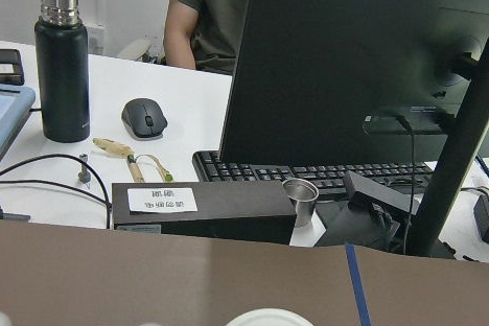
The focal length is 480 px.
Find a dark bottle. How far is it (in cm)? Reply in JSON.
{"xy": [61, 35], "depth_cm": 68.4}
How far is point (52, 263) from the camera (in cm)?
43.7
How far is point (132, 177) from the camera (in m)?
0.74
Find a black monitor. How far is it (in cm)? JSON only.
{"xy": [361, 21], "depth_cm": 50.9}
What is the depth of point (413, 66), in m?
0.57
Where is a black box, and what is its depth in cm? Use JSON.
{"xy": [254, 211], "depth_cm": 62.3}
